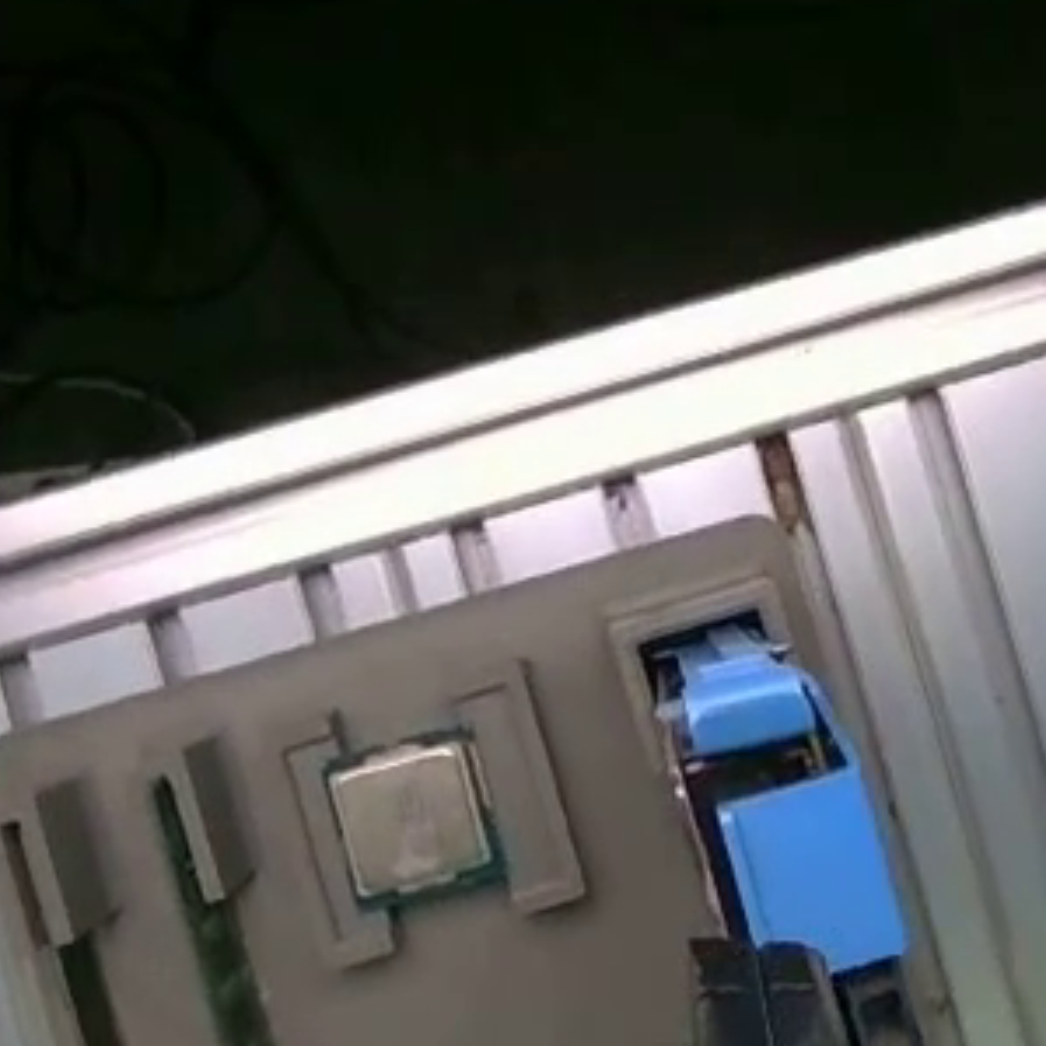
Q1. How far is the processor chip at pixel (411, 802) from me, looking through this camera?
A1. 324 millimetres

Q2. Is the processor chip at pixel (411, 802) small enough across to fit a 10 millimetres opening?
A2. Nope

